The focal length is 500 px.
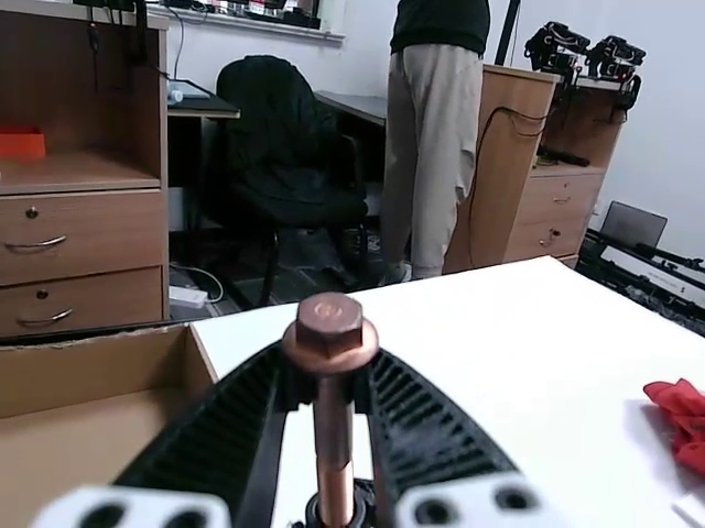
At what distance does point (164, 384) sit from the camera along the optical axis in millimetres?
363

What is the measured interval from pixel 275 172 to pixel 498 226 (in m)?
0.862

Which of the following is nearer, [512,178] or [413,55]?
[413,55]

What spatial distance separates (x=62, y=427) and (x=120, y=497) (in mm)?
294

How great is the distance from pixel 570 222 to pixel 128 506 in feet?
7.163

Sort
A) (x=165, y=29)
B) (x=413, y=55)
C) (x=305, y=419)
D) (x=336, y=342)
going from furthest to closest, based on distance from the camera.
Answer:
(x=413, y=55) > (x=165, y=29) > (x=305, y=419) > (x=336, y=342)

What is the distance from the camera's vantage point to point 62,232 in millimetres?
1003

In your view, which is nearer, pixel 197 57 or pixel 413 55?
pixel 413 55

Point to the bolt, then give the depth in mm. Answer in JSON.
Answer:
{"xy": [331, 424], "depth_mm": 123}

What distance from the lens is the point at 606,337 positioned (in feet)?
1.742

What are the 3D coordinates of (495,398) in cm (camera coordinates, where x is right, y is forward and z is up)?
(11.7, 41.1, -11.1)

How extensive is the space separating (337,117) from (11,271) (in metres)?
1.342

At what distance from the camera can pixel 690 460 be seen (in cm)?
35.1

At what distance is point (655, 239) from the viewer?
91.29 inches

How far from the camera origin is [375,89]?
2293mm

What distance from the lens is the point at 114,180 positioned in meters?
1.029

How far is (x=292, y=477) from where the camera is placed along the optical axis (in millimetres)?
312

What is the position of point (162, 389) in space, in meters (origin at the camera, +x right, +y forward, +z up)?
(-0.138, 0.361, -0.091)
